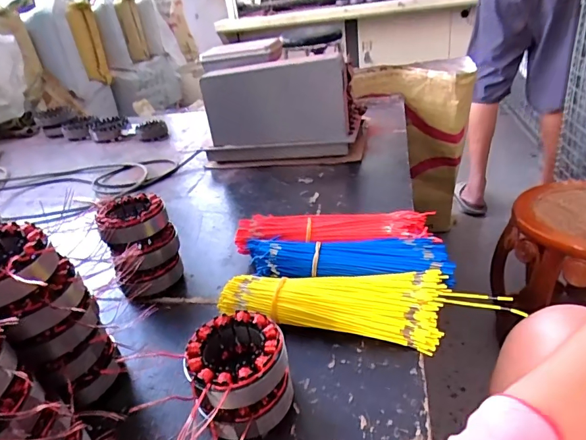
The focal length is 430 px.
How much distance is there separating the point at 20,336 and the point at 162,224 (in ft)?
0.76

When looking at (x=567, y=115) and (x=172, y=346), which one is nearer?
(x=172, y=346)

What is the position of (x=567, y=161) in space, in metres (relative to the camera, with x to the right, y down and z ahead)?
(0.938, -0.201, 1.463)

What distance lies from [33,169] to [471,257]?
1353mm

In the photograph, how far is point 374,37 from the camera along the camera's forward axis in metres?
2.62

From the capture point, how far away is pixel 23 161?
118.7 centimetres

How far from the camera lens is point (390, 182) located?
0.78m

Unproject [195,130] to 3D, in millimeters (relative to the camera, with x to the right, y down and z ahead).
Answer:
(-273, -249, 1196)

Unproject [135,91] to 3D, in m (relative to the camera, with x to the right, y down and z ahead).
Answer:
(-0.835, -0.682, 2.269)

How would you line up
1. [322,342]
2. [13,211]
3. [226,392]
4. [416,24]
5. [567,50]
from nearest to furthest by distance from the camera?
[226,392] → [322,342] → [13,211] → [567,50] → [416,24]

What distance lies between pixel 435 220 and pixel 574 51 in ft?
2.24

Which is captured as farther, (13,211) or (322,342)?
(13,211)

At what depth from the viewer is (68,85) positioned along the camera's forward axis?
1.90 metres

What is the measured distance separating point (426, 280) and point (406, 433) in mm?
167

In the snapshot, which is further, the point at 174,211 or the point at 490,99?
the point at 490,99

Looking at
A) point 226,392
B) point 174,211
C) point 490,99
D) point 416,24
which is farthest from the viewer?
point 416,24

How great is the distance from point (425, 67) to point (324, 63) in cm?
53.4

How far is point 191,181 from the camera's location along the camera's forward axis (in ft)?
3.03

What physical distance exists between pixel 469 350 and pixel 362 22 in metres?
2.11

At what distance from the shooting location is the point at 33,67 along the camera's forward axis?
1.68 meters

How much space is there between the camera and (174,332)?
0.52m

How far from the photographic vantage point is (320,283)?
1.613ft

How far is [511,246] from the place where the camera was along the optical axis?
976 millimetres
